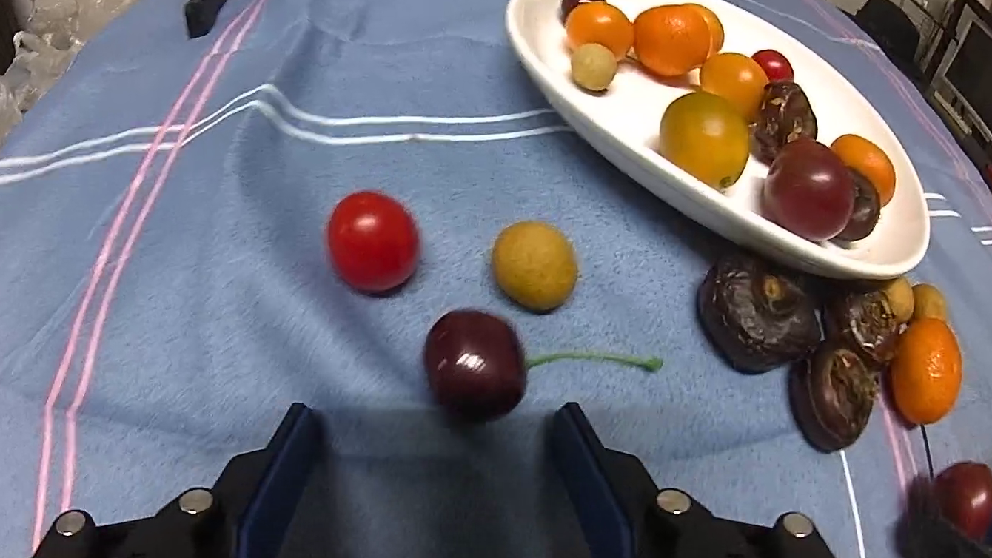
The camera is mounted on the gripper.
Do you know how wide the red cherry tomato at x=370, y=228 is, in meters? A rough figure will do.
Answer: Maybe 0.03 meters.
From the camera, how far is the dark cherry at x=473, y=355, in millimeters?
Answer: Maybe 109 millimeters.
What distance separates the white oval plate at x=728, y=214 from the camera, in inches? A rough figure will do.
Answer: I'd estimate 5 inches.
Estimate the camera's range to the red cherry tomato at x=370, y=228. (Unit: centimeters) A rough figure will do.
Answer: The depth is 13 centimeters.
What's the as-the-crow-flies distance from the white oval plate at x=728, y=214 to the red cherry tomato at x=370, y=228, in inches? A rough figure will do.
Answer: About 4 inches, straight-line.
